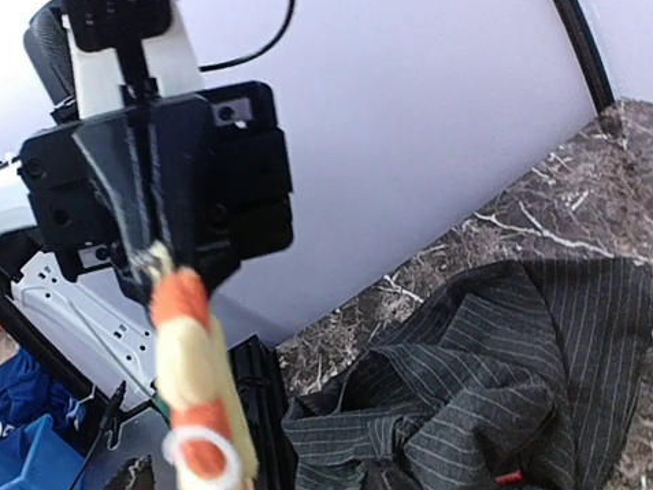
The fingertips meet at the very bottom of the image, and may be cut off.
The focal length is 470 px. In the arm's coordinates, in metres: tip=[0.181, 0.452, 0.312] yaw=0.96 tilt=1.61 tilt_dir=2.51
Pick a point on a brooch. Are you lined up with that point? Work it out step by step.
Brooch: pixel (227, 478)
Where the gripper would land, going straight down: (260, 481)
Offset right in the image: about 0.008 m (as if seen from straight overhead; perspective puts the point's pixel left of the landing spot)
Offset up in the image: about -0.019 m
Image right, in the arm's axes = (cos(yaw), sin(yaw)) = (cos(0.96), sin(0.96)) = (0.574, 0.819)
Image up, in the arm's axes = (-sin(yaw), cos(yaw)) = (-0.819, 0.574)
Move = offset right * image right + offset up * image up = 0.008 * (0.574, 0.819) + (-0.019) * (-0.819, 0.574) = (0.020, -0.004) m
New position = tip + move = (0.181, 0.452) + (0.020, -0.004) = (0.201, 0.448) m
Distance to move = sqrt(0.020^2 + (-0.004)^2) = 0.02040 m
Lined up (within 0.02 m)? 0.02040 >= 0.02, so no
